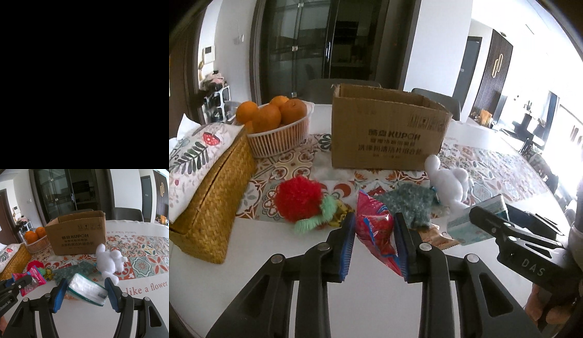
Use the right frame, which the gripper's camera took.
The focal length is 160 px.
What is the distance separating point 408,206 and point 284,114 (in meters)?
0.33

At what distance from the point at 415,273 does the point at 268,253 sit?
0.22m

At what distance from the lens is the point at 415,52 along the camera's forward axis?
111.5 cm

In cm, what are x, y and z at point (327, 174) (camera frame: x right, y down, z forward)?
(-9.6, -0.6, 32.0)

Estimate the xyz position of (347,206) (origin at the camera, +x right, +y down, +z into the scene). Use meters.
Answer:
(-0.046, 0.051, 0.269)

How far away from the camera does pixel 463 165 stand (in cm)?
42.9

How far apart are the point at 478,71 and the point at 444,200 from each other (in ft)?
10.30

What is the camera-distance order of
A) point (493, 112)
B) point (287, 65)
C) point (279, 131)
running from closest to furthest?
point (279, 131) < point (287, 65) < point (493, 112)

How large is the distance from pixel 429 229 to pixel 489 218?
0.348 feet

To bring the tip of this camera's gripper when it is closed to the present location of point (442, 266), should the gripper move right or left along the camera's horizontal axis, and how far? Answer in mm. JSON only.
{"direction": "right", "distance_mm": 31}

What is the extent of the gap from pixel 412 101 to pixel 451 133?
1.057 feet

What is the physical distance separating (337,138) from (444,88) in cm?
163.7

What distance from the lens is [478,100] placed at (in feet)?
7.37

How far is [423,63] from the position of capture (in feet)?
3.94

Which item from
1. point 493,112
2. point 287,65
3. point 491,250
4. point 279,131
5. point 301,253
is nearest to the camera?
point 301,253

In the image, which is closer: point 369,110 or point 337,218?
point 337,218

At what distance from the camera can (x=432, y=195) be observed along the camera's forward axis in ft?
0.90

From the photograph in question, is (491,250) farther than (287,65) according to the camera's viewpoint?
No

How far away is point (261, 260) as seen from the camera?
0.17 m

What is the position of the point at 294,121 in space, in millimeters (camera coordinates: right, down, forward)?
(-187, -129, 326)

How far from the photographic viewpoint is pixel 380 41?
3.924 ft

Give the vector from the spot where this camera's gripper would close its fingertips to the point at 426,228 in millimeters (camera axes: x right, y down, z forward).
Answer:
(75, 39, 81)

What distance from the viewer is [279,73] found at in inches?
44.74

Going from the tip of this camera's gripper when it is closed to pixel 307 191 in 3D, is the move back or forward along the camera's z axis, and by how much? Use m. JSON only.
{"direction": "forward", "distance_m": 0.070}

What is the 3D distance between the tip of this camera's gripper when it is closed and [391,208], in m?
0.10

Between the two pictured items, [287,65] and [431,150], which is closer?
[431,150]

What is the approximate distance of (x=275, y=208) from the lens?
237mm
